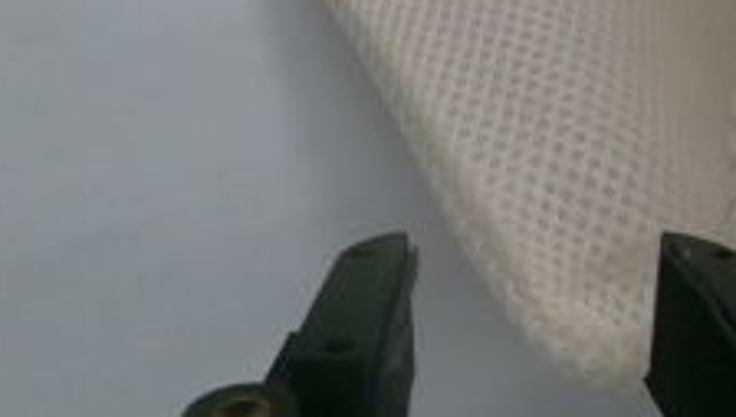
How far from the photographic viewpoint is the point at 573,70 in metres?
0.177

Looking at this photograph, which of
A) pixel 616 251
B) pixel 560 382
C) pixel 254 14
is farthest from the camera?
pixel 254 14

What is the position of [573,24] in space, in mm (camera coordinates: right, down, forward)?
(55, -49, 188)

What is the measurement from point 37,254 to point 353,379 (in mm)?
146

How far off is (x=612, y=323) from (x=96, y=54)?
16.7 centimetres

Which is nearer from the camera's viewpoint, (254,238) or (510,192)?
(510,192)

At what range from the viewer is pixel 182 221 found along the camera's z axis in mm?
201

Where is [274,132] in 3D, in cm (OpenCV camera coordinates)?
(-2.6, -2.2, 21.4)

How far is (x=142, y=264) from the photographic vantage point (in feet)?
0.640

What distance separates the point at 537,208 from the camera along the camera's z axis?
157mm

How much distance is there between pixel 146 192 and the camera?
8.03 inches

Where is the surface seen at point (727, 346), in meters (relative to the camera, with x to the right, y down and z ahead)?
(0.040, 0.015, 0.073)

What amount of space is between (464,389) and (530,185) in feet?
0.195

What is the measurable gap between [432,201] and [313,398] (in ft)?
0.447

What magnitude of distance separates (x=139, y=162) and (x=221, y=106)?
28mm

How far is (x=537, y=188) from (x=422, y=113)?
34 millimetres

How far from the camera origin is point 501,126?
0.170 meters

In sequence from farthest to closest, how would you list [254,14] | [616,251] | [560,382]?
[254,14]
[560,382]
[616,251]

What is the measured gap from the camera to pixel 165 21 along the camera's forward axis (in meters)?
0.228

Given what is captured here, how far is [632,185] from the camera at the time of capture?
0.523ft

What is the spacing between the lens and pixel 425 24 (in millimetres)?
189

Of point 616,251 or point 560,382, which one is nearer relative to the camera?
point 616,251

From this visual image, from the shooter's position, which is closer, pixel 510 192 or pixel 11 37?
pixel 510 192
